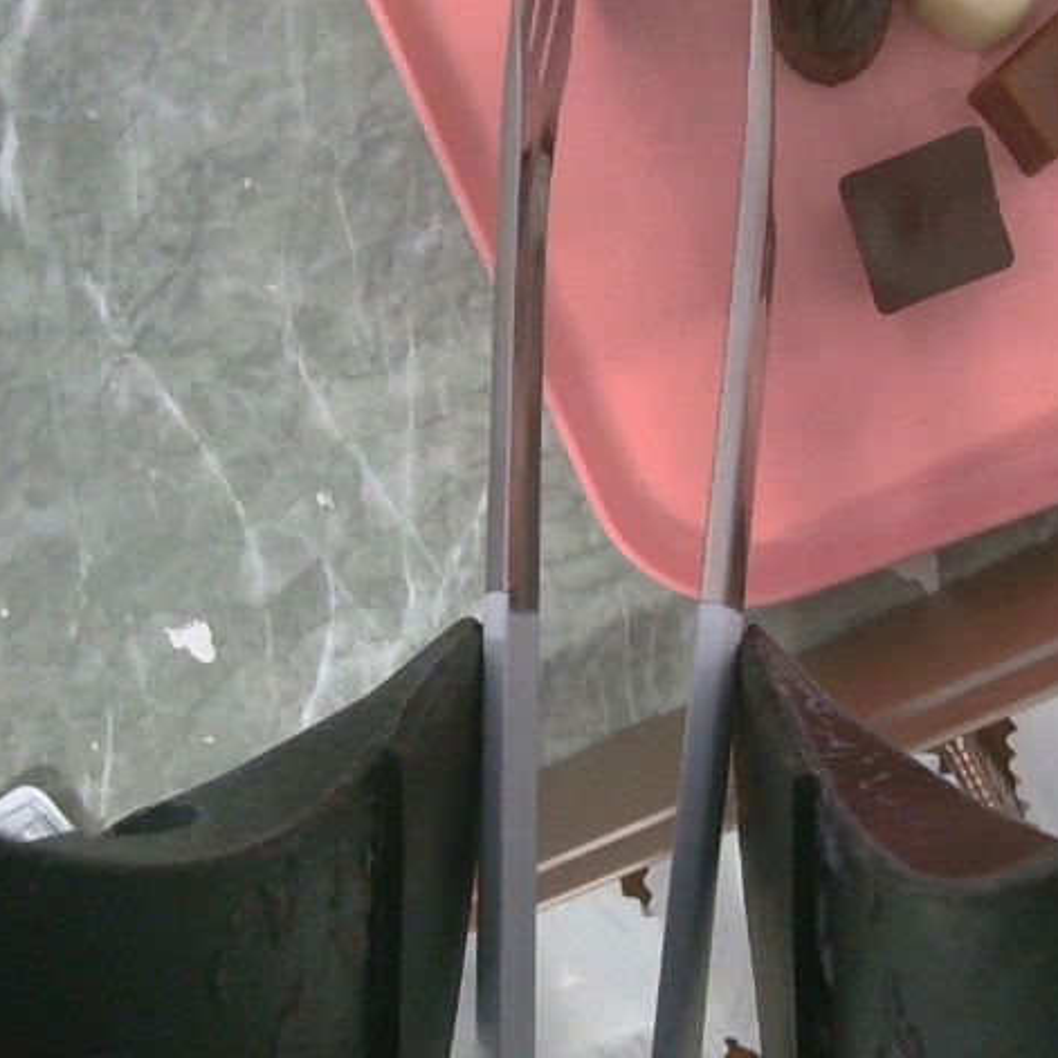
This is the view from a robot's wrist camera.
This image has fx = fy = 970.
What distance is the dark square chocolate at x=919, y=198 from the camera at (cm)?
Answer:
Approximately 17.9 centimetres.
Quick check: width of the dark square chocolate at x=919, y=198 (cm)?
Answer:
Approximately 2.6 centimetres.
